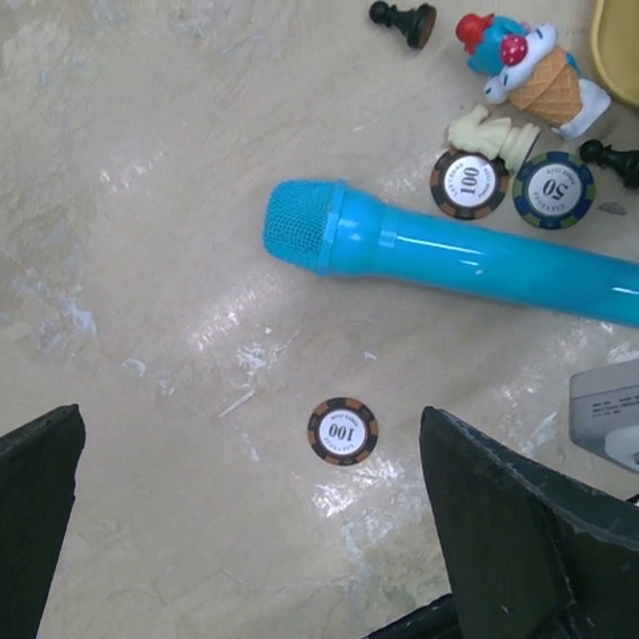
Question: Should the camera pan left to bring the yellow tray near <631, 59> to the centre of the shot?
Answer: no

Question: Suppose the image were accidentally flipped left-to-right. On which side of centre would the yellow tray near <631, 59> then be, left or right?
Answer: left

